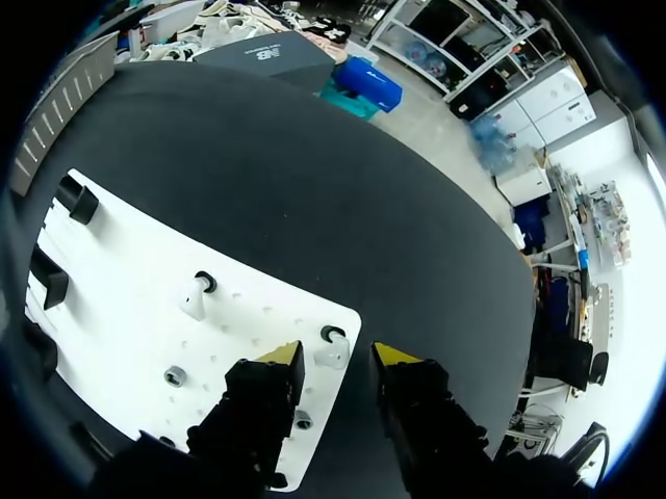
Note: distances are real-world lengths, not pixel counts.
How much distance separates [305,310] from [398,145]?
0.194m

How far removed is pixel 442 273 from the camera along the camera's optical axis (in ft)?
0.629

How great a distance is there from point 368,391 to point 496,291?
0.701 ft

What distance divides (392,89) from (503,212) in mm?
1834

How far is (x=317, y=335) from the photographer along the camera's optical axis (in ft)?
0.425

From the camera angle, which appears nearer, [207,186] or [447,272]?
[207,186]

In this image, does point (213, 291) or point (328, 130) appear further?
point (328, 130)

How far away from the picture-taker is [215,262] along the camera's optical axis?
0.376ft

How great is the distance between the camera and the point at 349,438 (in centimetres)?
12.7

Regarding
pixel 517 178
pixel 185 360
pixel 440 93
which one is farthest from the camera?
pixel 440 93

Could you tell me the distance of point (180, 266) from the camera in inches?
4.15

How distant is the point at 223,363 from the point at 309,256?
8.9 cm

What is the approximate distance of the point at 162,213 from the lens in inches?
4.38

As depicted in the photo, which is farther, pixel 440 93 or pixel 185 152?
pixel 440 93

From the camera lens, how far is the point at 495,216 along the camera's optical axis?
1.716 m

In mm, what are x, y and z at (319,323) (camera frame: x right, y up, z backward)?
(-11, -39, -131)

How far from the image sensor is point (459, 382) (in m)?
0.178

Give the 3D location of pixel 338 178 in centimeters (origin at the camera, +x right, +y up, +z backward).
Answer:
(0.1, 6.7, -16.8)

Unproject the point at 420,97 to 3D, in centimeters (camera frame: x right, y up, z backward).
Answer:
(88.9, 175.3, -173.5)

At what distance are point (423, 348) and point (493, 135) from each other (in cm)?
278.5

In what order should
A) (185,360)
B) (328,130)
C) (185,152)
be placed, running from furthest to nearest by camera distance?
(328,130), (185,152), (185,360)

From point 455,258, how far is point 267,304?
0.183 m

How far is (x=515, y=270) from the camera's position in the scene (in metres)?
0.269
